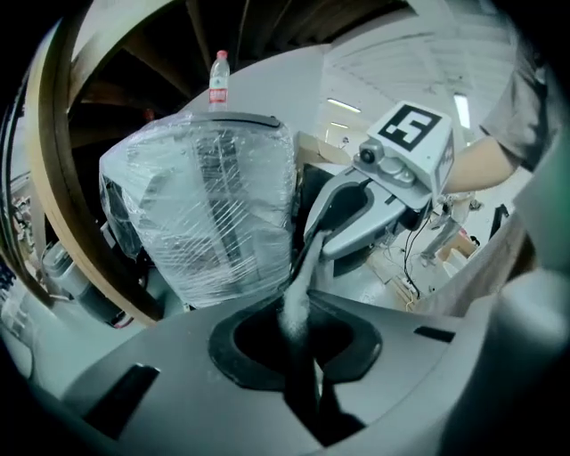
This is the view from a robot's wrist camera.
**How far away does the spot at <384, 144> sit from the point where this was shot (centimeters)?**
It's roughly 9.8 centimeters from the lens.

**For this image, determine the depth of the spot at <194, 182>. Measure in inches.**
Maybe 12.2 inches.

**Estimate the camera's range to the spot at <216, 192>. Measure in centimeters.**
I'd say 35.8 centimeters.

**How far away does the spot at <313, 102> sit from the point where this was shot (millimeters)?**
1346 millimeters from the camera.

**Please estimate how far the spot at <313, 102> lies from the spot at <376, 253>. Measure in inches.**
Roughly 82.2 inches in a straight line.

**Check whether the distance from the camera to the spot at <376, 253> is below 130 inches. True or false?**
true

